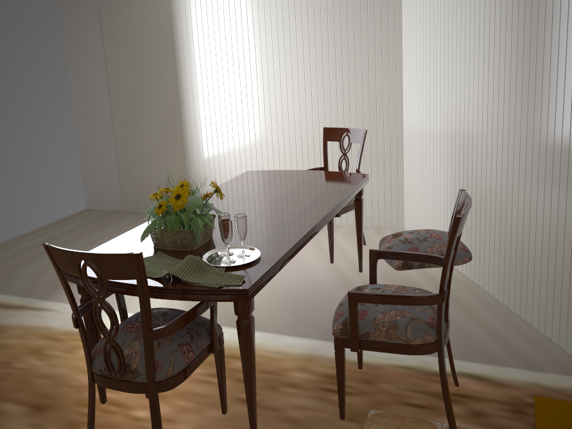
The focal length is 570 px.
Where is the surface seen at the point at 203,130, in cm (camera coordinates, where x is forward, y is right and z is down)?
(498, -73, -75)

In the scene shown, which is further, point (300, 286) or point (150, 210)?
point (300, 286)

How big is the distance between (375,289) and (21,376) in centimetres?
182

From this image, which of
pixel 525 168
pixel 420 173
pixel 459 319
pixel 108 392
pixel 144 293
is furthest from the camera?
pixel 420 173

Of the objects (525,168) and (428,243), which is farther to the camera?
(525,168)

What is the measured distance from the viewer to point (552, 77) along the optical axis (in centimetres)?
255

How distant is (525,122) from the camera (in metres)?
2.80

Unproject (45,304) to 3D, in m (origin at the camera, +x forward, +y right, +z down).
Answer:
(3.55, -1.49, 0.56)

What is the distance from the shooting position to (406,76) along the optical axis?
4.16 meters

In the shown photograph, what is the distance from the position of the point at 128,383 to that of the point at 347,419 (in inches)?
39.0

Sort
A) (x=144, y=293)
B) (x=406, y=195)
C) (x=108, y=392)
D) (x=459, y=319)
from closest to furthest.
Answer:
(x=144, y=293) → (x=108, y=392) → (x=459, y=319) → (x=406, y=195)

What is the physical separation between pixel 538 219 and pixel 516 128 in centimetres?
47

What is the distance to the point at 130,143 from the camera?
531 centimetres

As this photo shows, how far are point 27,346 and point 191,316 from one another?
173 centimetres

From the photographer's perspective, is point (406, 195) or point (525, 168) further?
point (406, 195)

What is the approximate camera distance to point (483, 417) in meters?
2.30

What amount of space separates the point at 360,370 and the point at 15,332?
193 cm

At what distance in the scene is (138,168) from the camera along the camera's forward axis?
5.35 m

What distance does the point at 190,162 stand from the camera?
512 cm

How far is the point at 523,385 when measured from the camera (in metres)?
2.49

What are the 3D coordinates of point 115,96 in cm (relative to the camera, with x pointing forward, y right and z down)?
(521, -159, -110)

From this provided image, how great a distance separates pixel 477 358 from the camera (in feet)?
8.89

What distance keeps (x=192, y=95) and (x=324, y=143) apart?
69.2 inches
